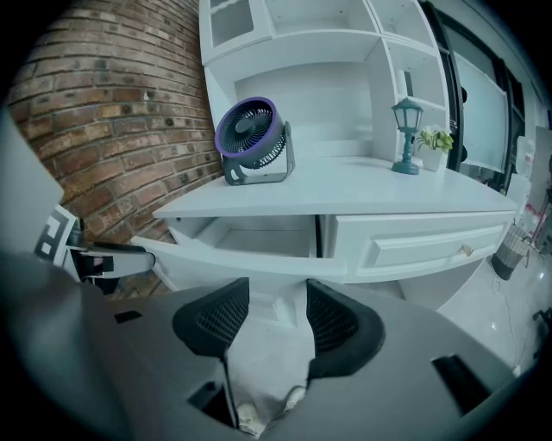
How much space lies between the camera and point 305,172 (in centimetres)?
31.8

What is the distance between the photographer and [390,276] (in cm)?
18.5

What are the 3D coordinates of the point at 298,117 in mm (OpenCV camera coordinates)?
(118, -546, 612)

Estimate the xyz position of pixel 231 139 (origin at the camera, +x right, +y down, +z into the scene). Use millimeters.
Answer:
(-103, -173, 261)

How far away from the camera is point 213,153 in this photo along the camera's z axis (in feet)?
2.068

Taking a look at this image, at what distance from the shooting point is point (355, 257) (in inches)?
7.10

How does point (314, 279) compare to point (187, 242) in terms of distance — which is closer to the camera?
point (314, 279)

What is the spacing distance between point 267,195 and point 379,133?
0.617 m

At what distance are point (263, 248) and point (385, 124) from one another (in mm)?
670

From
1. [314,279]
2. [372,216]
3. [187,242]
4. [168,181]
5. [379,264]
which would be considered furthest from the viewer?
[168,181]

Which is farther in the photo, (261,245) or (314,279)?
(261,245)

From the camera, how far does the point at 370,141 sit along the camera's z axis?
0.518m

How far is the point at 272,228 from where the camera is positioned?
18.43 inches

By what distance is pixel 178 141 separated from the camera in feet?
1.364

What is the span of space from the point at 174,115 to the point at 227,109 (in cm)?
24.3

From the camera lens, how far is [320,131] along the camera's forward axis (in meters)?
0.626

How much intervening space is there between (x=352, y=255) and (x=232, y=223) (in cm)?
43.5
